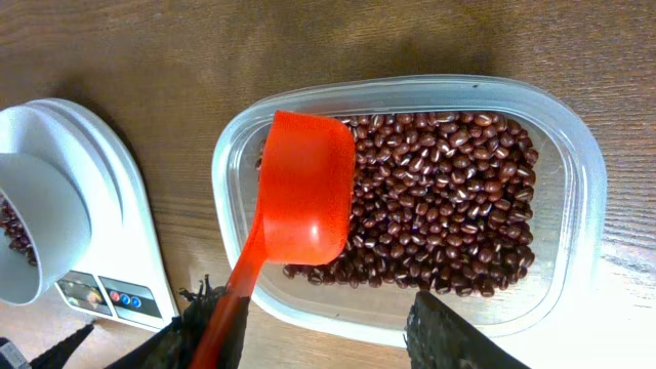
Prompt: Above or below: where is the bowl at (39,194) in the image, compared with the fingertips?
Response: above

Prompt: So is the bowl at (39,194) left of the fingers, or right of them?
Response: left

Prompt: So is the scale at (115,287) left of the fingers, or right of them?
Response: left

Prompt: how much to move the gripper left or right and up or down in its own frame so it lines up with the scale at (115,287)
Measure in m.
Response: left: 0.201m, down: 0.149m

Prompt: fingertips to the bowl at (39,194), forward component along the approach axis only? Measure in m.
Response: 0.132m

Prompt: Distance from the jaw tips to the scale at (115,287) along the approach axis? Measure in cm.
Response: 17.2cm

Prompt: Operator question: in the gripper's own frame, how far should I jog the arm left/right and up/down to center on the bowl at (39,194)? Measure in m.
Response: left: 0.199m, down: 0.030m

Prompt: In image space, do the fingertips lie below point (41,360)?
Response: no

